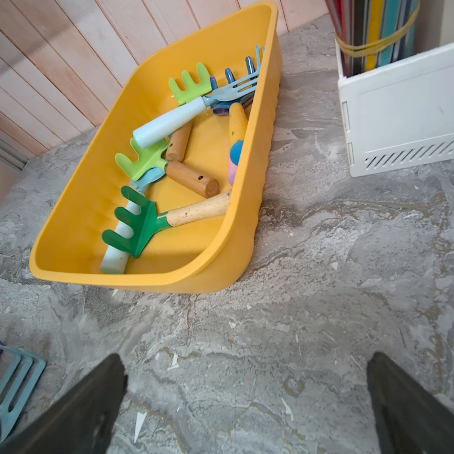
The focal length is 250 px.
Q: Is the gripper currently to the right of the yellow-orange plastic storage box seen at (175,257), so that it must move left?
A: Yes.
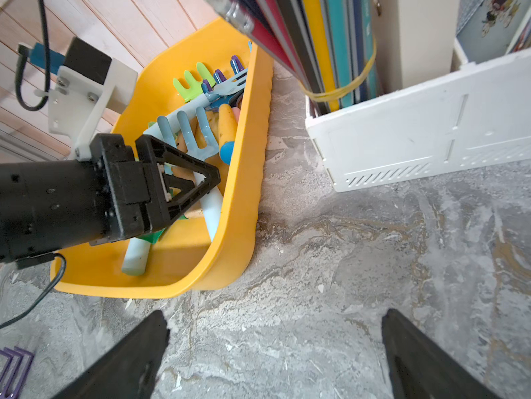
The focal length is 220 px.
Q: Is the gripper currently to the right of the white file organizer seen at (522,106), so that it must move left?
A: No.
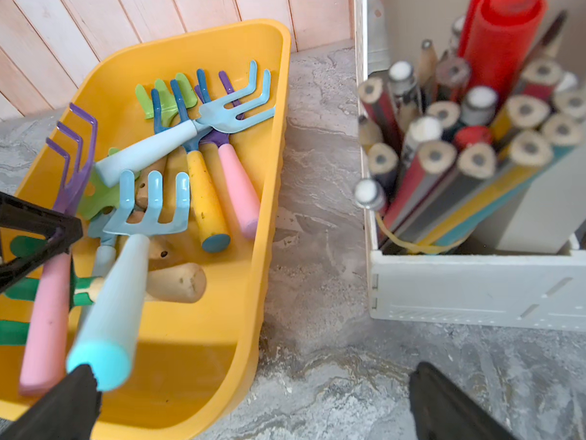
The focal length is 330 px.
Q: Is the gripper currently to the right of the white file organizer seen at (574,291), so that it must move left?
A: No.
